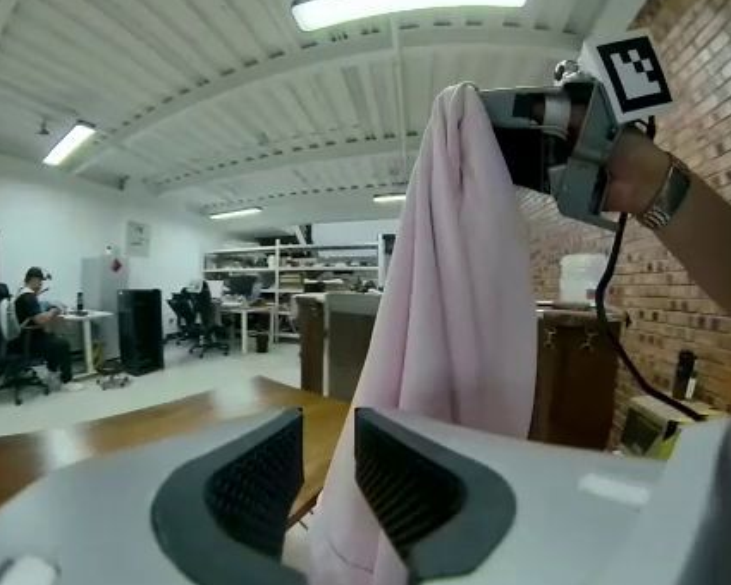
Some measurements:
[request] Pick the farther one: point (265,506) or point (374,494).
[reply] Point (374,494).
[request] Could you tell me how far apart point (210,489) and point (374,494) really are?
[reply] 73 mm.
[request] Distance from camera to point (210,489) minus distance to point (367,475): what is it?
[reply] -52 mm.
